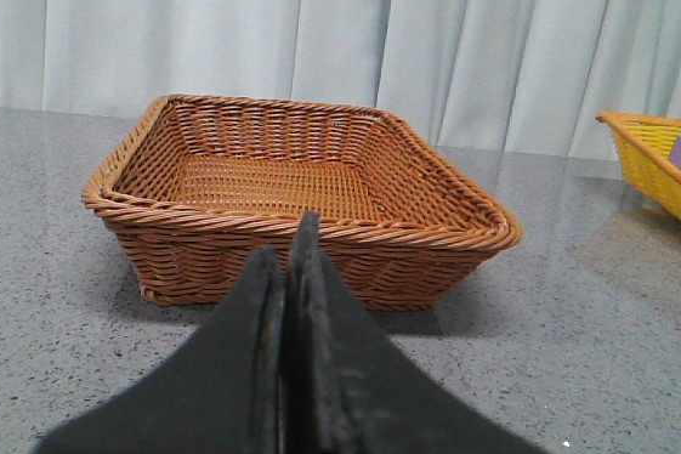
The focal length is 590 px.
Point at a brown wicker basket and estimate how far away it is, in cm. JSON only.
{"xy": [306, 197], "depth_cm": 51.2}
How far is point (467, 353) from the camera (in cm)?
32.3
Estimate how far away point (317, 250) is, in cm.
11.2
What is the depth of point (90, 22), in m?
0.747
